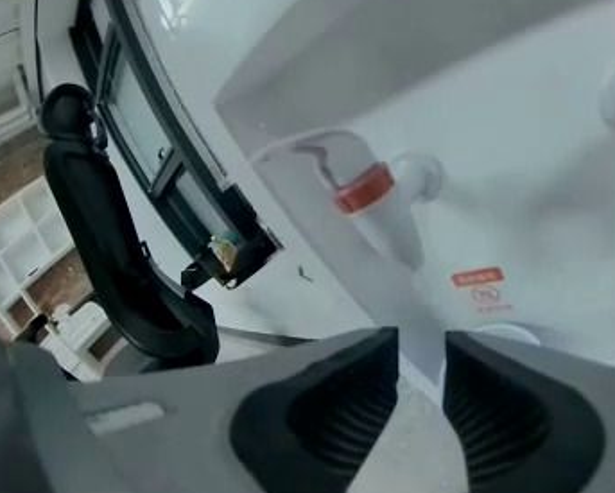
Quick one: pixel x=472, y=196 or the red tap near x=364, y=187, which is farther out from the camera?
That's pixel x=472, y=196.
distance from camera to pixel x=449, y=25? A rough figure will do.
72 millimetres or so.
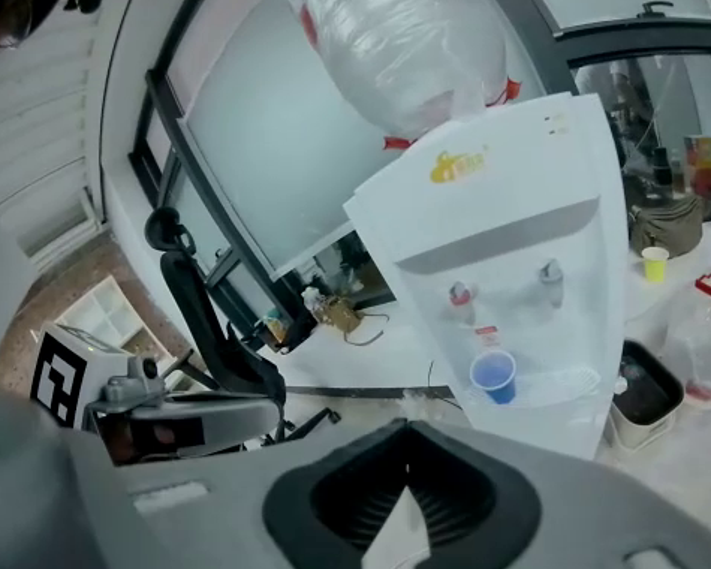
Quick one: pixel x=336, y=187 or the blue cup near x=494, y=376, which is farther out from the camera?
That's pixel x=336, y=187.
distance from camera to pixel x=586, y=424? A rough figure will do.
250 millimetres or so.
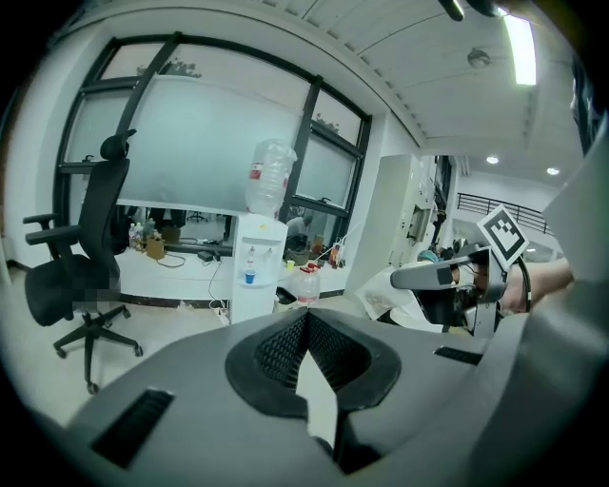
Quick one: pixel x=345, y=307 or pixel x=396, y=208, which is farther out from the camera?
That's pixel x=345, y=307.
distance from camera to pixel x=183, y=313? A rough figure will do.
887 millimetres or so.
